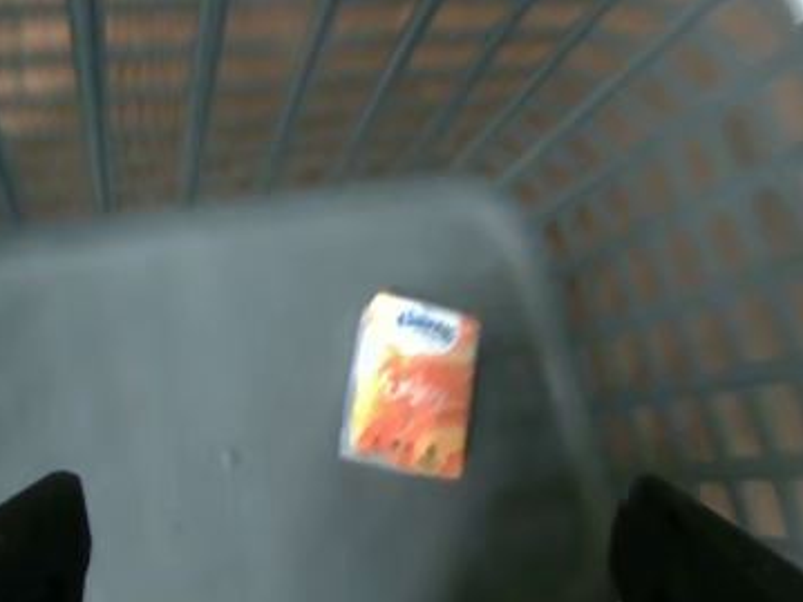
Q: How wide do my fingers need to spread to hold the red-orange packet at pixel (414, 361)? (Unit: centimetres)
A: 6 cm
